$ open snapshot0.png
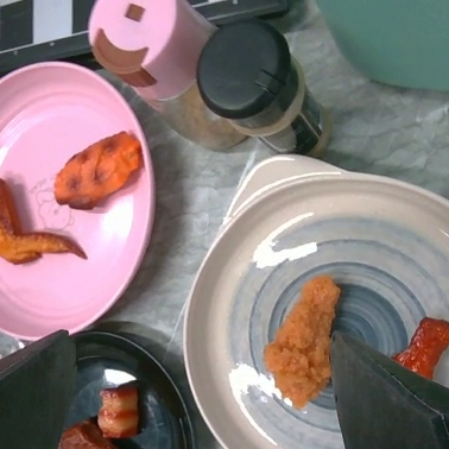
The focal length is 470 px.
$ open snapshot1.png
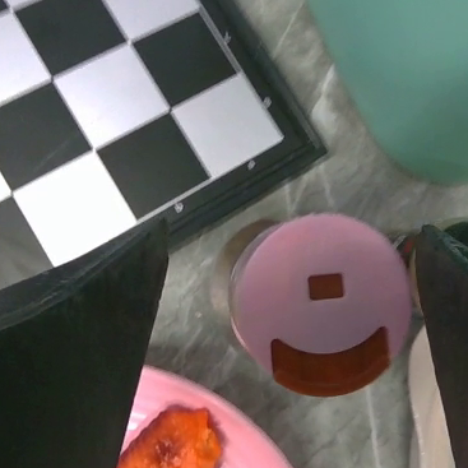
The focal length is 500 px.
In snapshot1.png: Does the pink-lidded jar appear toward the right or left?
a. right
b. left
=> a.
